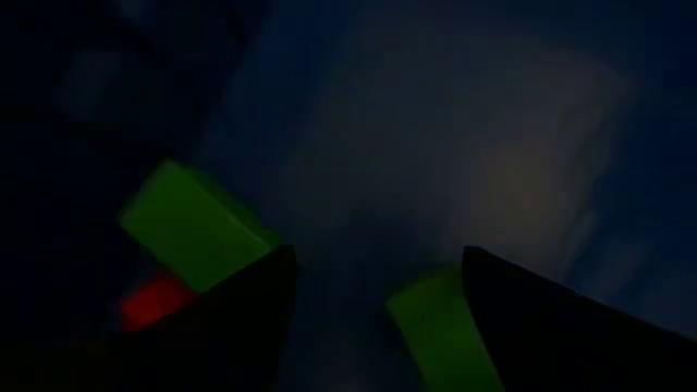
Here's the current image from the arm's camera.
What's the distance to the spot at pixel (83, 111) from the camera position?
10.1 centimetres
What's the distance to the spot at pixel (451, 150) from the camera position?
14.6 centimetres
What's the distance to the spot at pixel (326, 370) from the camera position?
13.8 centimetres
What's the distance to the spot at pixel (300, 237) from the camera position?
14.6 centimetres
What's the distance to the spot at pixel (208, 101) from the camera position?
14.7 centimetres
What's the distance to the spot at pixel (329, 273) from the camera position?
14.3 centimetres
